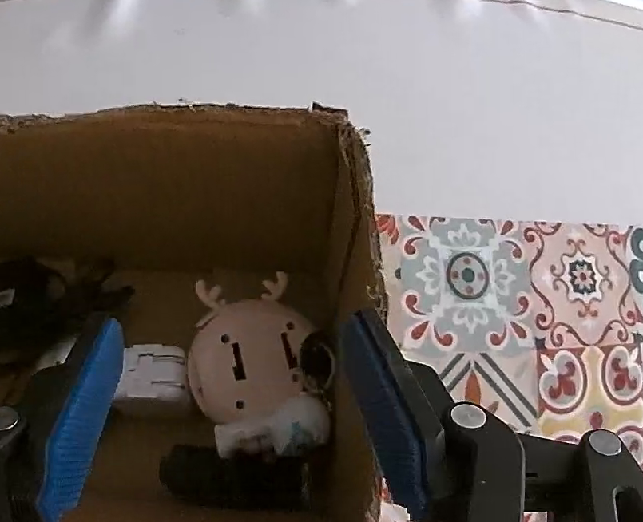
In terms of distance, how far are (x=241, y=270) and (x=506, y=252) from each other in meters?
0.18

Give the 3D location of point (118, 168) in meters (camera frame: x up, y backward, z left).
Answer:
(0.038, -0.193, 0.085)

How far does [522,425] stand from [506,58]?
31.0cm

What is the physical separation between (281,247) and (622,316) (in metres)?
0.25

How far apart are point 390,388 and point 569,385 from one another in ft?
0.82

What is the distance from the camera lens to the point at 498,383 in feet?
0.94

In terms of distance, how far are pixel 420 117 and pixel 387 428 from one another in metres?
0.32

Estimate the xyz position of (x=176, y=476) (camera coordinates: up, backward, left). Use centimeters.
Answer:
(-10.4, -21.0, 6.4)

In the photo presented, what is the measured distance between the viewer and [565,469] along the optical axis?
0.251ft

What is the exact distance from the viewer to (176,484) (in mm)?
209

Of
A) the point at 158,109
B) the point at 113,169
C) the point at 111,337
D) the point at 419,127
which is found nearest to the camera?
the point at 111,337

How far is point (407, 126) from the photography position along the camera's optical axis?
0.36 m

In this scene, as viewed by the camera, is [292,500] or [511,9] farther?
[511,9]

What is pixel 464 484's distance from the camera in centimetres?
7.3

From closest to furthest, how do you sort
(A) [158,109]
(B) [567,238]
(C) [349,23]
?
(A) [158,109]
(B) [567,238]
(C) [349,23]

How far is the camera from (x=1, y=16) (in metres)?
0.41

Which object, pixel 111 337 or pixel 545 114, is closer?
pixel 111 337

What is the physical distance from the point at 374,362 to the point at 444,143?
289 millimetres

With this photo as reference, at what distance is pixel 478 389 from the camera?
0.933 feet

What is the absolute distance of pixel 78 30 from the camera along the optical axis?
0.40 m

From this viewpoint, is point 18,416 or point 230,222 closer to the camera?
point 18,416

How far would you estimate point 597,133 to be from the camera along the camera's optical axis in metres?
0.37

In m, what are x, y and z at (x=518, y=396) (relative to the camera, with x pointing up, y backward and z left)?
(-0.086, -0.283, -0.125)
